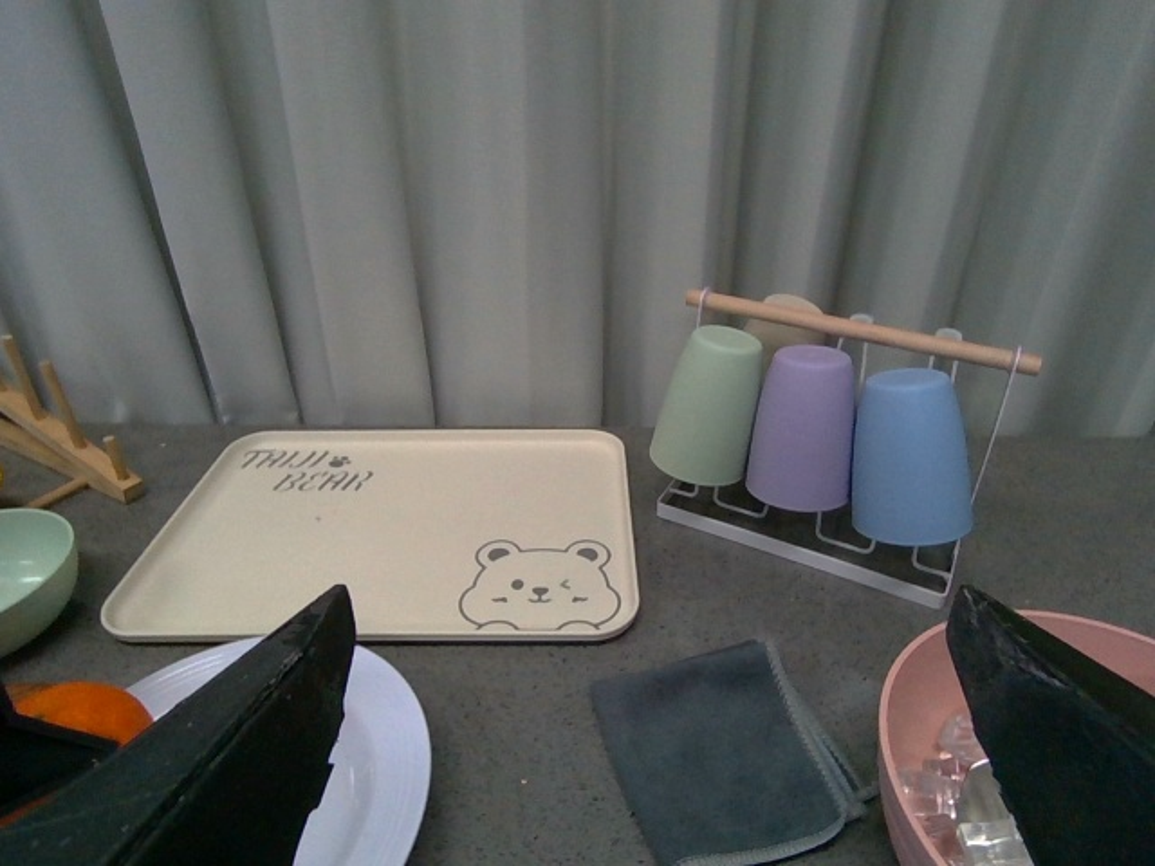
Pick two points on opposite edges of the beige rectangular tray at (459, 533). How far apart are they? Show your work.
True size ≈ 39.4 cm
Opposite edges: (157, 535), (630, 535)
Size in pixels = 630 - 157 = 473 px
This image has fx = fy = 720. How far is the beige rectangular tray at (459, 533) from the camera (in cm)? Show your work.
Distance from the camera = focal length · true size / size in pixels = 720 · 39.4 / 473 = 60.0 cm
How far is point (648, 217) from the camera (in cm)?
67.3
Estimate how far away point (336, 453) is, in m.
0.723
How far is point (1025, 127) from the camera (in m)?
0.641
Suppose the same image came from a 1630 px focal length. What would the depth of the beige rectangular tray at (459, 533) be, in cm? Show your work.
Distance from the camera = focal length · true size / size in pixels = 1630 · 39.4 / 473 = 135.8 cm
